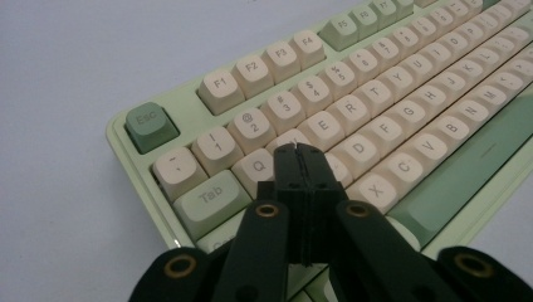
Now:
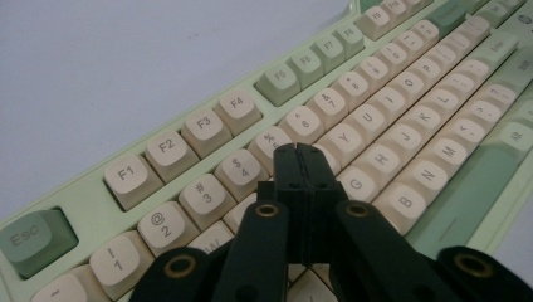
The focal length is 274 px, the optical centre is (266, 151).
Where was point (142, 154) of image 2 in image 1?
[232, 70]
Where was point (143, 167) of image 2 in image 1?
[234, 80]
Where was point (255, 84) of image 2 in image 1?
[319, 32]
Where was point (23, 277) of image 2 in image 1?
[140, 153]
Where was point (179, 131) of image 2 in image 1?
[261, 57]
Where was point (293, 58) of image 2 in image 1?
[354, 12]
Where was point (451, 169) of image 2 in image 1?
[491, 108]
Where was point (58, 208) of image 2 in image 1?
[163, 108]
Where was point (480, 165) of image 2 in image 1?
[518, 108]
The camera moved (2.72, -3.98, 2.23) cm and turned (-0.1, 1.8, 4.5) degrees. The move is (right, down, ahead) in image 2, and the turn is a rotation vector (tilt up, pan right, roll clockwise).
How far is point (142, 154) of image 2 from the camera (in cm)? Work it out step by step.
Same point in image 1: (232, 70)
Lens distortion: small
Without the rotation = (232, 70) rotated by (0.1, -1.8, -4.5) degrees = (217, 72)
Parallax in y = 72 - 154 = -82 px
Pixels from centre = 72 - 151 = -79 px
Depth = (focal length * move down - pixels from centre * move ahead) / parallax = (274 * (-3.98) - (-79) * 2.23) / (-82) = (-1090.52 - (-176.17)) / (-82) = -914.35 / (-82) = 11.2 cm
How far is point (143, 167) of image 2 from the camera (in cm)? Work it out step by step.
Same point in image 1: (234, 80)
Lens distortion: small
Without the rotation = (234, 80) rotated by (0.1, -1.8, -4.5) degrees = (220, 82)
Parallax in y = 82 - 167 = -85 px
Pixels from centre = 82 - 151 = -69 px
Depth = (focal length * move down - pixels from centre * move ahead) / parallax = (274 * (-3.98) - (-69) * 2.23) / (-85) = (-1090.52 - (-153.87)) / (-85) = -936.65 / (-85) = 11.0 cm
